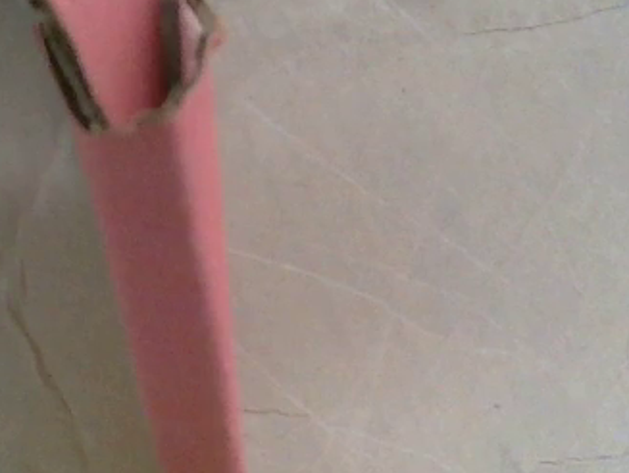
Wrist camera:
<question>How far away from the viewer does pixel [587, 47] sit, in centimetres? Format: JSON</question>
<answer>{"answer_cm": 16.8}</answer>
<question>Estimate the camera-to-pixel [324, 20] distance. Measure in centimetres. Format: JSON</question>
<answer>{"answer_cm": 15.0}</answer>
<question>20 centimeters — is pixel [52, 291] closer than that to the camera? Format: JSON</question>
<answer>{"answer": true}</answer>
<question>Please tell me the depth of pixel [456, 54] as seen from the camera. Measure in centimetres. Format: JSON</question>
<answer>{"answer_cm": 15.8}</answer>
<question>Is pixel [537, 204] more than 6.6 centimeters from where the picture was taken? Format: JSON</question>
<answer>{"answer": true}</answer>
